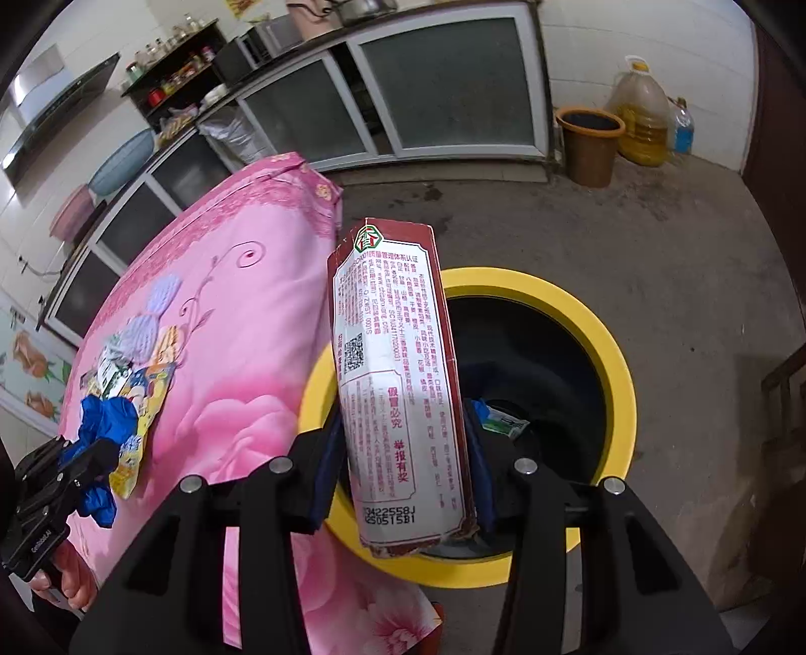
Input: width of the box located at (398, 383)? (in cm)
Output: Somewhere near 4.0 centimetres.
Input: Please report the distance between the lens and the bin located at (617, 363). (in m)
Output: Approximately 0.198 metres.
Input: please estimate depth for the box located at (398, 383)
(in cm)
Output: That's 9.2 centimetres.
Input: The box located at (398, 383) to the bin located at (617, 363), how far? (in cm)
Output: roughly 20.0 centimetres
